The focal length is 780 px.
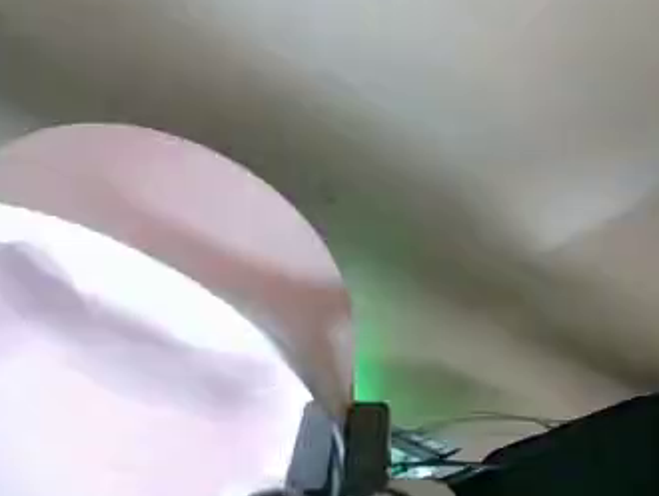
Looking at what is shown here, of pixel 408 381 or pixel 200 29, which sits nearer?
pixel 200 29

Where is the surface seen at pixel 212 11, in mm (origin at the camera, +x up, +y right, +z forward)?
(125, -62, 404)

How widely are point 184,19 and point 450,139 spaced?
0.603ft

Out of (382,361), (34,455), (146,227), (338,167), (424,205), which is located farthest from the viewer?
(382,361)

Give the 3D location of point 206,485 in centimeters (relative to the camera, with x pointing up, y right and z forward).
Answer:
(-6.2, -3.2, 21.5)

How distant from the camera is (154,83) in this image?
1.474 feet

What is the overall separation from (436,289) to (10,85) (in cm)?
36.3

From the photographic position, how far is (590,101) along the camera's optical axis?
0.463m

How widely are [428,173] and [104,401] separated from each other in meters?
0.341

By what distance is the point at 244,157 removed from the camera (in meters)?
0.506

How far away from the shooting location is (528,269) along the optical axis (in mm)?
629

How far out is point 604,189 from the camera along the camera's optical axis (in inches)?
21.30

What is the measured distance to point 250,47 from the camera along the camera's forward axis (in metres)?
0.425

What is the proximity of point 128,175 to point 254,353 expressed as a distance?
78 mm

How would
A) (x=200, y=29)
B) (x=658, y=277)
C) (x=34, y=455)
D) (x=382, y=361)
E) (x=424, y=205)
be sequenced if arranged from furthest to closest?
1. (x=382, y=361)
2. (x=658, y=277)
3. (x=424, y=205)
4. (x=200, y=29)
5. (x=34, y=455)

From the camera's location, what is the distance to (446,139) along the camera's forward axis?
1.616ft

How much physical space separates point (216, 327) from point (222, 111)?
0.924 ft

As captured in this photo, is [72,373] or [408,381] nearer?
[72,373]

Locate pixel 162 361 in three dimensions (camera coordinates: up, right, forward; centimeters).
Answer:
(-3.0, -4.5, 22.1)

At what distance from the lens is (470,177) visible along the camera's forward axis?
20.68 inches

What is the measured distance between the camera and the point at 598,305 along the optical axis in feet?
2.249

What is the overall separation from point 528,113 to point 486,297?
0.231 meters

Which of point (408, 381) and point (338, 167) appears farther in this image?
point (408, 381)
